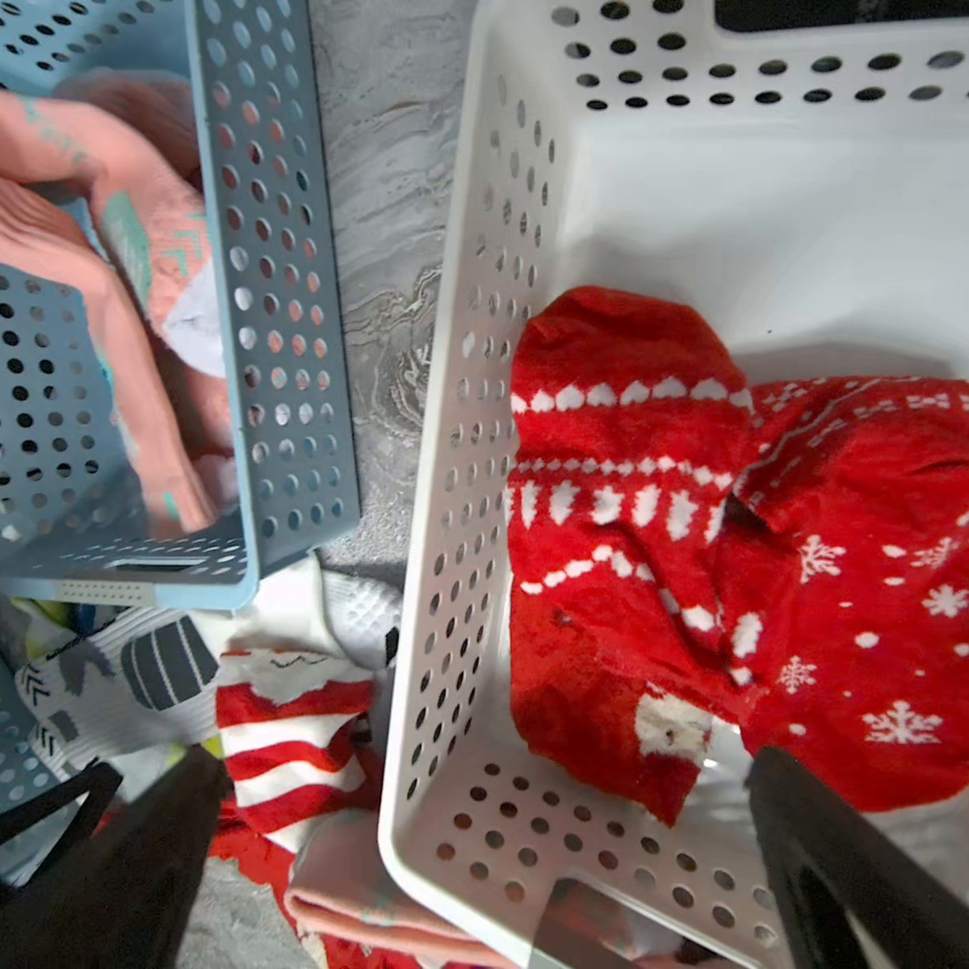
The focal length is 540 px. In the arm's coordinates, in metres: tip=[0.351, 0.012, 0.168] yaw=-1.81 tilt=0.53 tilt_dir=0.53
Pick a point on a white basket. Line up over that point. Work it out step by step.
White basket: at (436, 419)
Spot straight below the gripper: (603, 609)
Offset right in the picture ≈ -0.052 m
Offset up in the picture ≈ 0.059 m
Picture right, in the arm's axes = (cos(yaw), sin(yaw)) = (cos(-1.81), sin(-1.81)) = (-0.237, -0.972)
Picture up, in the arm's axes = (-sin(yaw), cos(yaw)) = (0.972, -0.237)
Move = offset right × picture right + offset up × picture up = -0.052 × (-0.237, -0.972) + 0.059 × (0.972, -0.237) = (0.070, 0.037) m
Goal = tip + move = (0.351, 0.012) + (0.070, 0.037) = (0.421, 0.049) m
Distance to move = √(0.070² + 0.037²) = 0.079 m
Lined up before the move (within 0.02 m)? 0.079 ≥ 0.02, so no
